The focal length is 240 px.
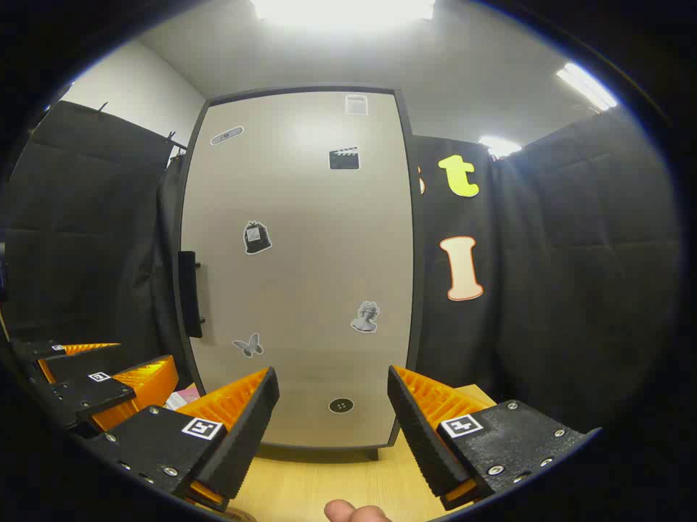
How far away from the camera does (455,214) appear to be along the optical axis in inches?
43.90

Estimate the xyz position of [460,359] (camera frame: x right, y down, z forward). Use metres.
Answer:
(0.492, 0.472, 0.841)

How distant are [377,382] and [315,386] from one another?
0.097 m

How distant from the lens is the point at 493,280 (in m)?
0.814

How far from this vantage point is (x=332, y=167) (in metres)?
0.300

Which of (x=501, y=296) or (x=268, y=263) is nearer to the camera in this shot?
(x=268, y=263)

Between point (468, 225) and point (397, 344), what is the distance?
3.093 ft

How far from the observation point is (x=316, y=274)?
1.000ft

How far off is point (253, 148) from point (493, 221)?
971 mm

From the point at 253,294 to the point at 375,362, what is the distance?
207 millimetres

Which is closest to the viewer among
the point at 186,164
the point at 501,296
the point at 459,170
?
the point at 186,164

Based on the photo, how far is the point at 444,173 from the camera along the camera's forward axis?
1.192m

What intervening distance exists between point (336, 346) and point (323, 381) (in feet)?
0.242

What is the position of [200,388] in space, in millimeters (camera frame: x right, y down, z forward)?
(-260, 261, 294)

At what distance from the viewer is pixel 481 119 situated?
1.199 metres

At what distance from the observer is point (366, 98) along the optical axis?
29.8 cm

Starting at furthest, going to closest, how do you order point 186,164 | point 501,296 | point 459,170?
point 459,170, point 501,296, point 186,164

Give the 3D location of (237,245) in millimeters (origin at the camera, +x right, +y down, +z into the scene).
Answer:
(-153, -25, 299)

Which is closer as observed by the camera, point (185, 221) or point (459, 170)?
point (185, 221)

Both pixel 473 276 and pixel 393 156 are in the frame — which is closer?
pixel 393 156

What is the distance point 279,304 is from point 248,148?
270 mm

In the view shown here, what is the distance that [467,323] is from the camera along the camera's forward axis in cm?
87.8

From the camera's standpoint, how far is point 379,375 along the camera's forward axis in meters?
0.315
